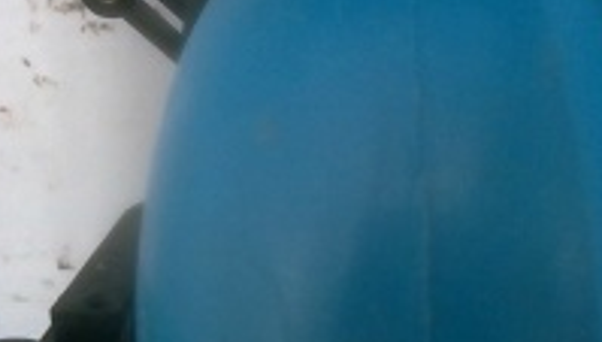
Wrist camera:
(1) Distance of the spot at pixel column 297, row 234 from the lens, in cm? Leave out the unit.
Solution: 6.8
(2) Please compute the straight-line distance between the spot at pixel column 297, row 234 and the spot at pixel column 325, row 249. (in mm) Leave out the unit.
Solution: 3
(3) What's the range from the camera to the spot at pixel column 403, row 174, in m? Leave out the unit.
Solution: 0.067
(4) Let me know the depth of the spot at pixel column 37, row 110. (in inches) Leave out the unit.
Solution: 11.9
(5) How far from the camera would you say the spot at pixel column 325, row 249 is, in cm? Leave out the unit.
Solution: 6.7
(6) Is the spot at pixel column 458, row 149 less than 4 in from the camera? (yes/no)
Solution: Yes.
